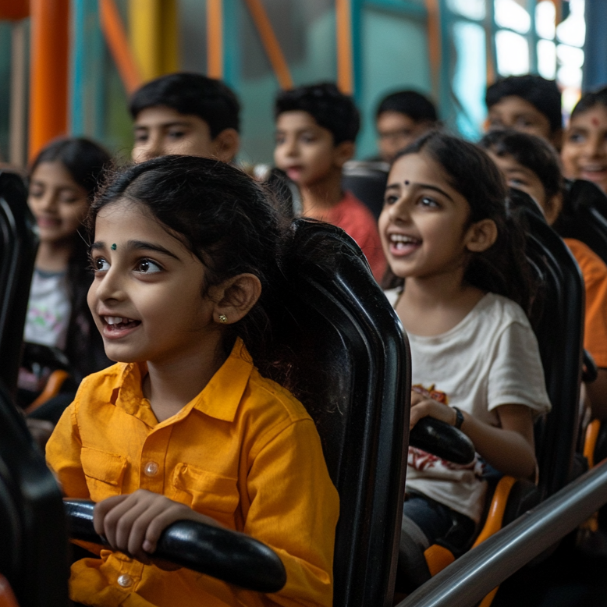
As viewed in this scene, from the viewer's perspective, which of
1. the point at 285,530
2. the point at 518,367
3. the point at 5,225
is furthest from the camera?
the point at 5,225

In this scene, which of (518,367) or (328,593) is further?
(518,367)

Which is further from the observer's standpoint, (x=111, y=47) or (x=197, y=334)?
(x=111, y=47)

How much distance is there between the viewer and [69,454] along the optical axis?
994 millimetres

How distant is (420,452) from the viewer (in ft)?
4.53

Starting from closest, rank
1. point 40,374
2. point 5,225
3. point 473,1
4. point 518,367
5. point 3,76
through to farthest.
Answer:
point 518,367, point 5,225, point 40,374, point 3,76, point 473,1

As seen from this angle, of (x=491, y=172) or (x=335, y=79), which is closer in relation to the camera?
(x=491, y=172)

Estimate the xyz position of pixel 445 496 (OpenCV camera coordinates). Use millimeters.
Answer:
(189, 257, 1352)

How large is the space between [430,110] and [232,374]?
7.85ft

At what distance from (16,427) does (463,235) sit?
0.97 metres

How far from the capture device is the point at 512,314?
139cm

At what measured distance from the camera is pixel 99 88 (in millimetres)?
3810

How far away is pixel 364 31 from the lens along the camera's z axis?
6.64 meters

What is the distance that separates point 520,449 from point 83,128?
88.5 inches

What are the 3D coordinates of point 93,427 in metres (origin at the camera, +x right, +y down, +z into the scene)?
(-0.20, 0.12, 0.98)

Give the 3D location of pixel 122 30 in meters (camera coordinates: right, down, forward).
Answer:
(-1.03, -1.55, 5.76)

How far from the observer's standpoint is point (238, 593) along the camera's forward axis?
0.89m

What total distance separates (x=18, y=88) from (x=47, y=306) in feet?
12.3

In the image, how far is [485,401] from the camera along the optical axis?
1368 millimetres

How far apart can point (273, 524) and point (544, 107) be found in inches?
77.0

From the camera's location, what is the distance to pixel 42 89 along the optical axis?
295 centimetres

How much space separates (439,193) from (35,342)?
873 millimetres

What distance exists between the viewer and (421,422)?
1076 mm
